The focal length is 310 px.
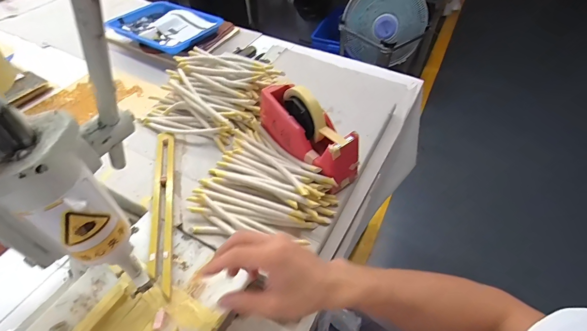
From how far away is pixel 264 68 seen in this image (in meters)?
0.640

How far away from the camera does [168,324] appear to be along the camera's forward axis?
0.392 m

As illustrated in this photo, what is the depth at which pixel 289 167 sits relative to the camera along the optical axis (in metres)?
0.507

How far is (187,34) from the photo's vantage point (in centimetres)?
86.3

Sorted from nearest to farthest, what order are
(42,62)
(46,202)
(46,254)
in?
(46,202) → (46,254) → (42,62)

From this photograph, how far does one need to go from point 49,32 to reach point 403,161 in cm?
108.3

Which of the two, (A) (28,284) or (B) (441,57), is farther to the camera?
(B) (441,57)

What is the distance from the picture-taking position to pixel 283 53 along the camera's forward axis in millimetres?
824

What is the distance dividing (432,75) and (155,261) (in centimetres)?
222.5

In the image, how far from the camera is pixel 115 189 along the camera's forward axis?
527mm

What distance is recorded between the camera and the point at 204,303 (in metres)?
0.407

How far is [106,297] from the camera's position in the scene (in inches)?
16.18

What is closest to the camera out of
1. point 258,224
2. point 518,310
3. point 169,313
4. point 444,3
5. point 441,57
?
point 518,310

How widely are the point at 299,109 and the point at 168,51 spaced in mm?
503

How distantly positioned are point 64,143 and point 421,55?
6.119ft

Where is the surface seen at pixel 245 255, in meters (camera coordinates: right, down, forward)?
(-0.049, 0.093, 0.323)

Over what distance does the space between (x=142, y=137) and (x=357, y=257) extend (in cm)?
108.3

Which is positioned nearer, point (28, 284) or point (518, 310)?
point (518, 310)

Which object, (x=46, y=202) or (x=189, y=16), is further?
(x=189, y=16)

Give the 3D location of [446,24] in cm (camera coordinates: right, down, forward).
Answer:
(97.9, -90.5, 201.1)

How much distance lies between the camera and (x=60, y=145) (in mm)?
225

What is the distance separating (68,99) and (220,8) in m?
1.333

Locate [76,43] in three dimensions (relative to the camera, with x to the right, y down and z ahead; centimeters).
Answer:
(-61.8, -34.7, 89.4)
